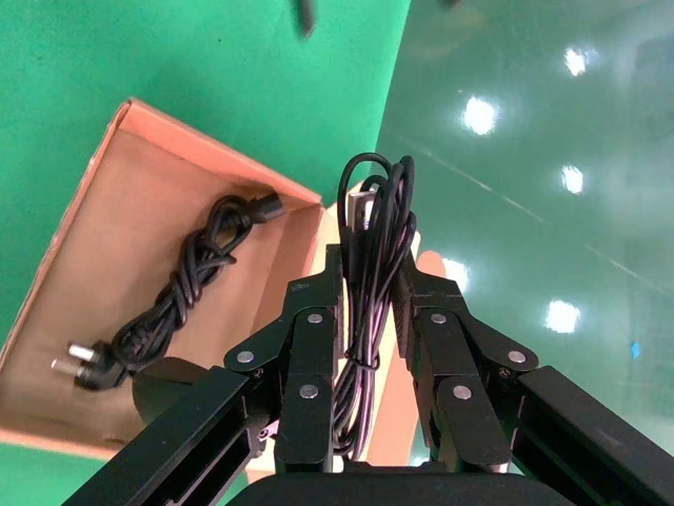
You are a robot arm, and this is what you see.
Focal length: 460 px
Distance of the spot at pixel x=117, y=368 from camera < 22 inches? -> Yep.
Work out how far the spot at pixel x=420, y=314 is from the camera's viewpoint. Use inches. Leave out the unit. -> 4.4
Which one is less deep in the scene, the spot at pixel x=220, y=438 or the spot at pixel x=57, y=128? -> spot at pixel x=220, y=438
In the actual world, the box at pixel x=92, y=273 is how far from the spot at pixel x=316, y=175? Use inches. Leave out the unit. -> 8.7
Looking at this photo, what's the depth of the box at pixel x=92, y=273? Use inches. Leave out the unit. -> 13.4
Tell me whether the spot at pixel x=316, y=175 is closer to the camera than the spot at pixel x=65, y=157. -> Nope.
